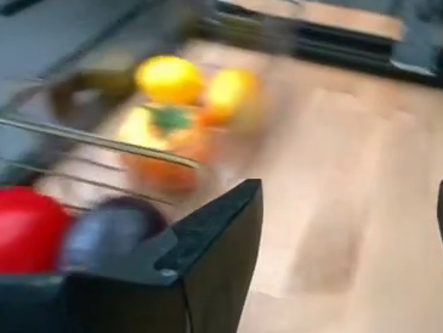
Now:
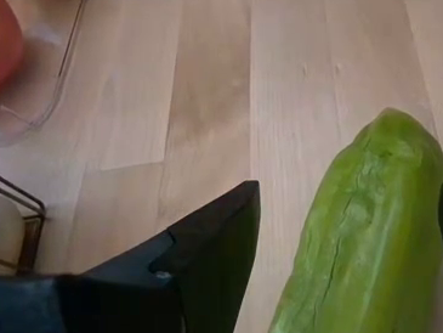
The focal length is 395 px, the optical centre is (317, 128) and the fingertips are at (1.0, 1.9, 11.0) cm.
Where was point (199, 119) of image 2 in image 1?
[311, 279]
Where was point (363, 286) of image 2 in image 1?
out of view
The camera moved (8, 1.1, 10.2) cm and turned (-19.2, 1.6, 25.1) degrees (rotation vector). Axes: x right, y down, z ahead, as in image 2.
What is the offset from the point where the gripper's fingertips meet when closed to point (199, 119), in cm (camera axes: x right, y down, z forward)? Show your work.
Match in image 1: (311, 279)
Lens distortion: small
Corrected for the turn = (311, 279) rotated by (19.2, -1.6, -25.1) degrees = (334, 135)
Parallax in x = 334 - 199 = 135 px
Pixels from centre = 334 - 317 = 17 px
Depth = (focal length · move right - pixels from centre · move ahead) / parallax = (395 · 8 - 17 · 10.2) / 135 = (3160 - 173.4) / 135 = 2986.6 / 135 = 22.1 cm
Right of the camera = (x - centre x) · depth / focal length = (199 - 317) · 22.1 / 395 = -6.6 cm
Down from the camera = (y - centre y) · depth / focal length = (119 - 128) · 22.1 / 395 = -0.5 cm
Offset = (right, down, depth) - fingertips = (-6.6, -0.5, 22.1) - (1.0, 1.9, 11.0) = (-7.6, -2.4, 11.1) cm
Between the fingers? no
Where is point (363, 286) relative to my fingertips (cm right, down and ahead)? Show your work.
Match in image 1: out of view, so can't triangulate
Depth ≈ 11.9 cm
Right of the camera = (x - centre x) · depth / focal length = (363 - 317) · 11.9 / 395 = 1.4 cm
Down from the camera = (y - centre y) · depth / focal length = (286 - 128) · 11.9 / 395 = 4.8 cm
Offset = (right, down, depth) - fingertips = (1.4, 4.8, 11.9) - (1.0, 1.9, 11.0) = (0.4, 2.9, 0.9) cm
Between the fingers? no
